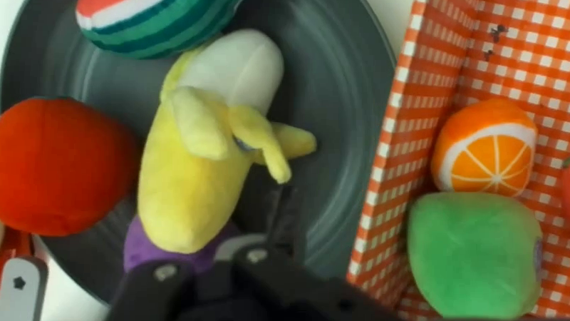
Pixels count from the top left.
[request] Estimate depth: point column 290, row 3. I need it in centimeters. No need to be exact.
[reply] Approximately 31 cm.
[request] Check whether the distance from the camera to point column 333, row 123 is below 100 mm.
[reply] No.
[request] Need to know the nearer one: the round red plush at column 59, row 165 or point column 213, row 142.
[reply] Point column 213, row 142.
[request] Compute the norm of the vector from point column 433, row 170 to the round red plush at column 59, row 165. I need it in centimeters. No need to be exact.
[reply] Approximately 20 cm.
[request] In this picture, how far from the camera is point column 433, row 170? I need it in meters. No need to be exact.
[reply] Approximately 0.27 m.
